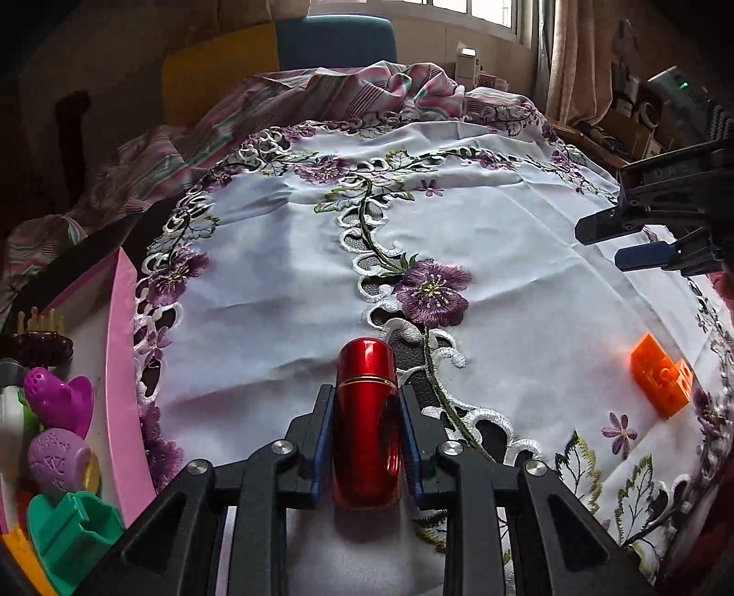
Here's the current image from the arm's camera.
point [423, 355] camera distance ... 13.8 centimeters
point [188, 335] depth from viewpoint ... 14.5 centimeters
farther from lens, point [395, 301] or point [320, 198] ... point [320, 198]
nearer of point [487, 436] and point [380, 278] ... point [487, 436]
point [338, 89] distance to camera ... 37.8 centimeters
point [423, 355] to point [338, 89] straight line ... 50.1 centimeters
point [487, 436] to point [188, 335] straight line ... 16.9 centimeters
